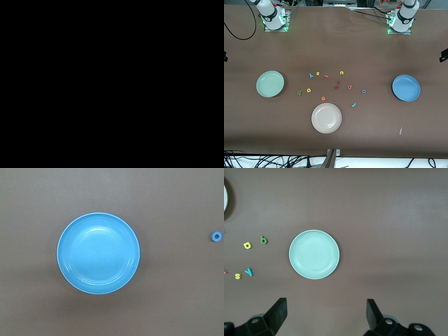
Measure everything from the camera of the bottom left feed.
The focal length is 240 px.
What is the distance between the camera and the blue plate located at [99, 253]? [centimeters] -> I'd estimate 57.7 centimeters.
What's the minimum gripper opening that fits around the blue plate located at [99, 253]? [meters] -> 0.198 meters wide.
